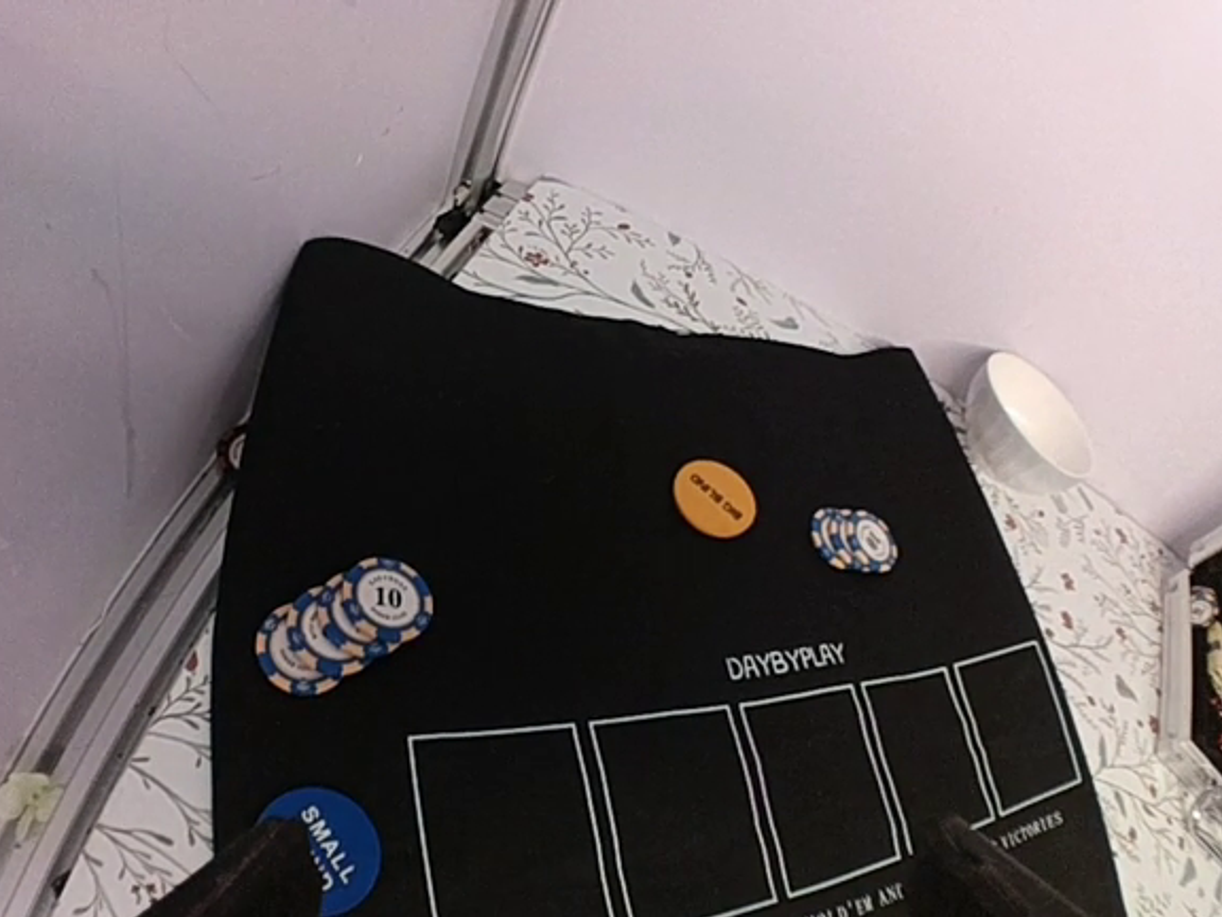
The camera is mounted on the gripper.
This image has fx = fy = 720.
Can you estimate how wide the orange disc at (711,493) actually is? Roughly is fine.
about 49 mm
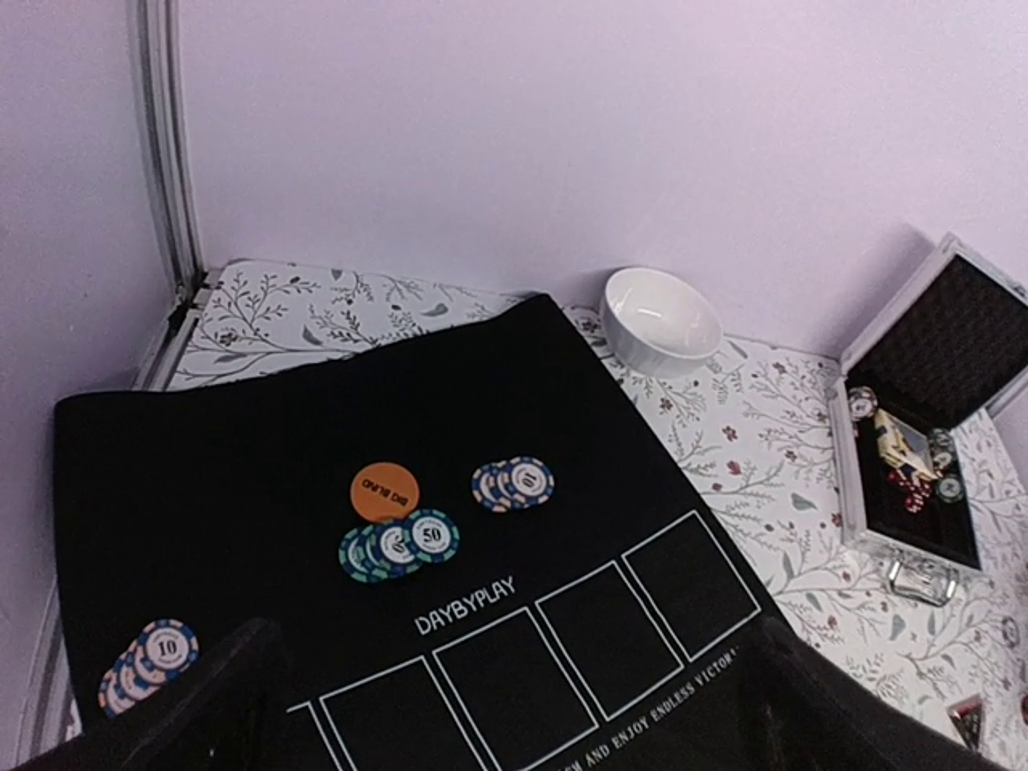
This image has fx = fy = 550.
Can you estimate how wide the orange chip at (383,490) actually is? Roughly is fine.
about 48 mm
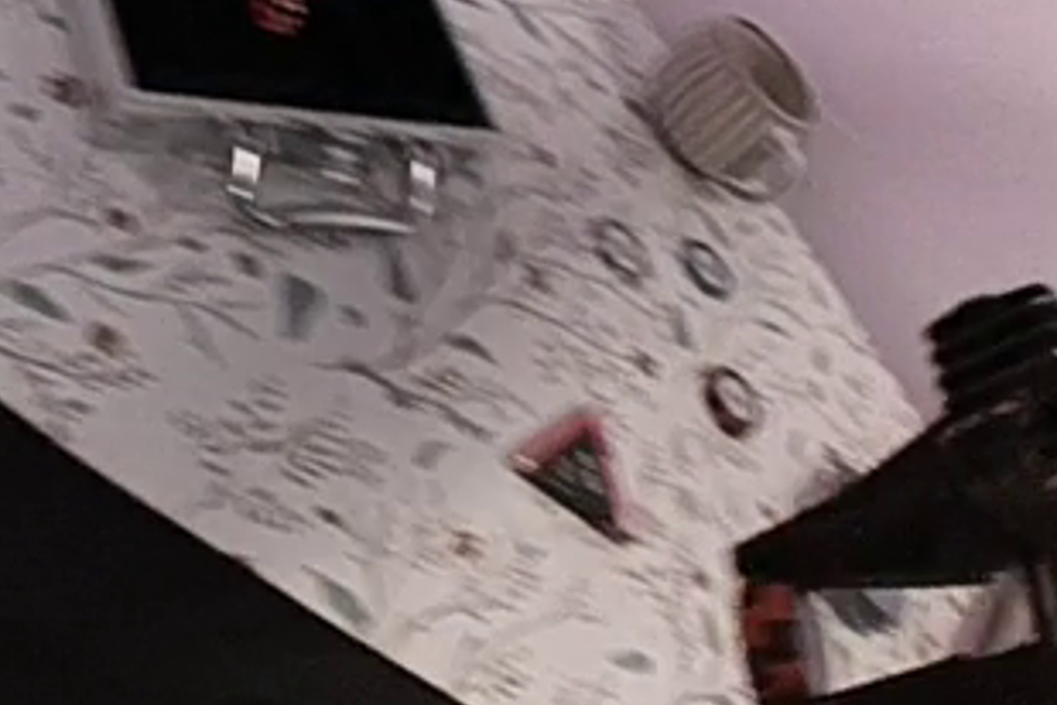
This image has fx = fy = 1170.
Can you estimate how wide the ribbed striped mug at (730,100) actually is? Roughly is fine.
about 113 mm
